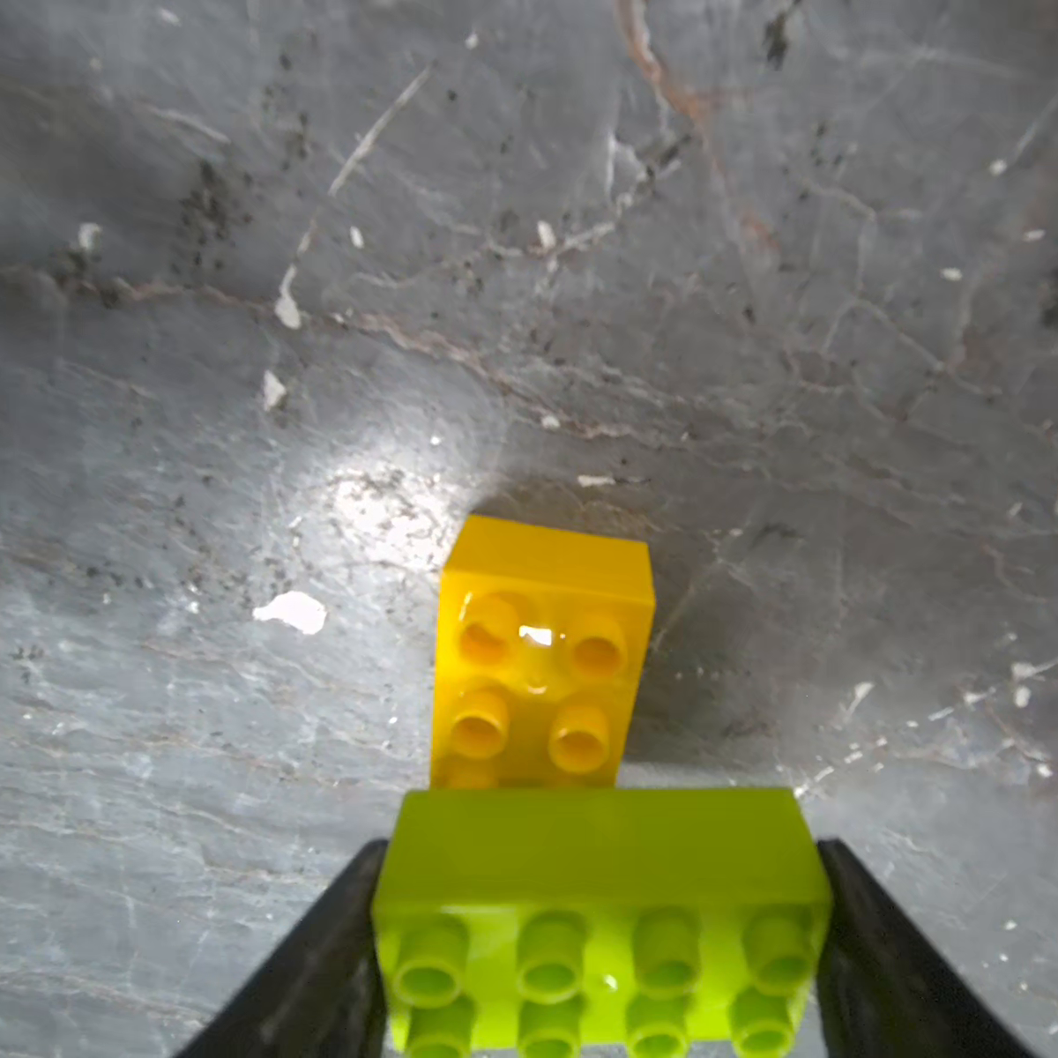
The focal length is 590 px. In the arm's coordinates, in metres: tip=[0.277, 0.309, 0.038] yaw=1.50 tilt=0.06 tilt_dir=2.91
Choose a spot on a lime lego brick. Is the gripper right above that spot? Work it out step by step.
Lime lego brick: at (579, 916)
Going straight down, the gripper lands at: (616, 868)
Error right in the image ≈ -0.005 m
Error up in the image ≈ 0.003 m
Image right, in the arm's axes = (cos(yaw), sin(yaw)) = (cos(1.50), sin(1.50)) = (0.071, 0.997)
Image up, in the arm's axes = (-sin(yaw), cos(yaw)) = (-0.997, 0.071)
Move = error right × image right + error up × image up = -0.005 × (0.071, 0.997) + 0.003 × (-0.997, 0.071) = (-0.003, -0.005) m
Target = tip + move = (0.277, 0.309) + (-0.003, -0.005) = (0.274, 0.304) m
Length of the move = √((-0.003)² + (-0.005)²) = 0.006 m
Lined up (within 0.02 m)? 0.006 < 0.02, so yes
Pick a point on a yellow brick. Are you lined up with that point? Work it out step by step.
Yellow brick: at (544, 622)
Going straight down, the gripper lands at: (616, 868)
Error right in the image ≈ -0.012 m
Error up in the image ≈ 0.035 m
Image right, in the arm's axes = (cos(yaw), sin(yaw)) = (cos(1.50), sin(1.50)) = (0.071, 0.997)
Image up, in the arm's axes = (-sin(yaw), cos(yaw)) = (-0.997, 0.071)
Move = error right × image right + error up × image up = -0.012 × (0.071, 0.997) + 0.035 × (-0.997, 0.071) = (-0.036, -0.009) m
Target = tip + move = (0.277, 0.309) + (-0.036, -0.009) = (0.241, 0.300) m
Length of the move = √((-0.036)² + (-0.009)²) = 0.037 m
Lined up (within 0.02 m)? 0.037 ≥ 0.02, so no
